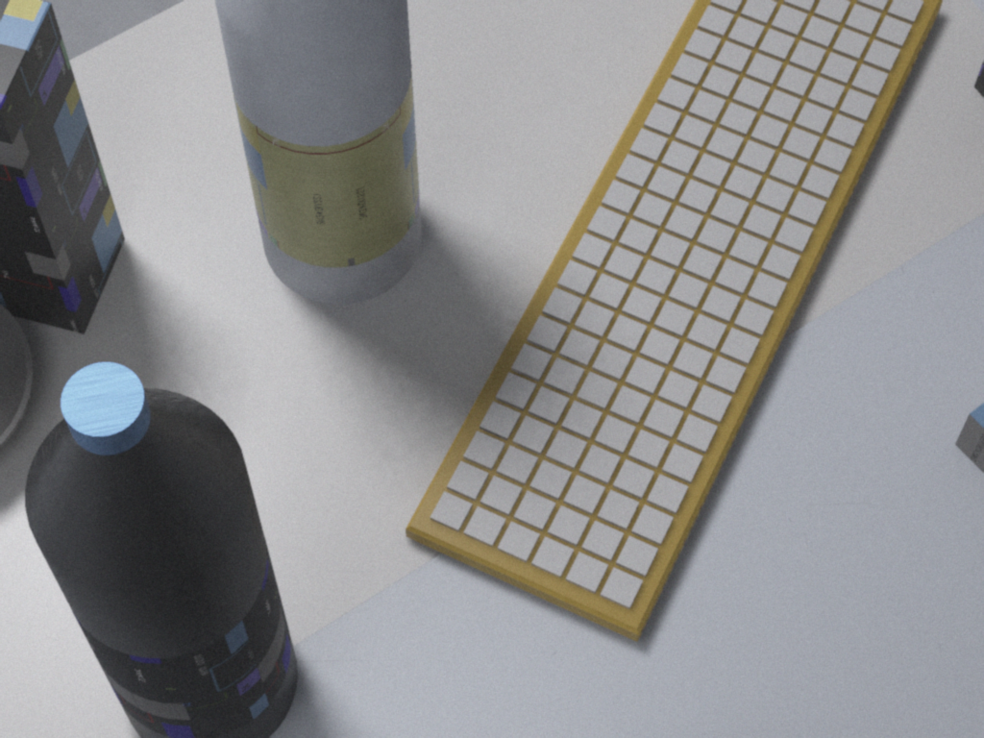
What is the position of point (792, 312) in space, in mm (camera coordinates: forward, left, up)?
(1095, -161, 30)

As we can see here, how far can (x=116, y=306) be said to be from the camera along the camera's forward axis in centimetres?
111.2

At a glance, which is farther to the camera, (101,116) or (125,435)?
(101,116)

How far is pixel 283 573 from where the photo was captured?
104.0 cm

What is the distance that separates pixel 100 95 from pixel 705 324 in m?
0.375

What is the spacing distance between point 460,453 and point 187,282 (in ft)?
0.613

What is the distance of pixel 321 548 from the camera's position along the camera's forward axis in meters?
1.047

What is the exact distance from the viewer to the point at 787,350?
1.099 m

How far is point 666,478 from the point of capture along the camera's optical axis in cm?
104.6

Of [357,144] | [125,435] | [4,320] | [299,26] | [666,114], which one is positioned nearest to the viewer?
[125,435]

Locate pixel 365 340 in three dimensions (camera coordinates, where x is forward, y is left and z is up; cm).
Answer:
(110.2, 6.8, 1.5)

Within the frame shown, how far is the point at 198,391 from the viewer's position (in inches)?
42.83

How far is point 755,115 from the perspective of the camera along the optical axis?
3.772 ft

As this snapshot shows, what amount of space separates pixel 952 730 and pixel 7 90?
1.785 ft

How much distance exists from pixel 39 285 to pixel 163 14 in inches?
8.61

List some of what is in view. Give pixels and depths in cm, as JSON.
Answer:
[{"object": "bottle", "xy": [163, 558], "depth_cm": 78.2}]

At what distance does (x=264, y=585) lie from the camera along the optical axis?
0.878 m

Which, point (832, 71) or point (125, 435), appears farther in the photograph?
point (832, 71)
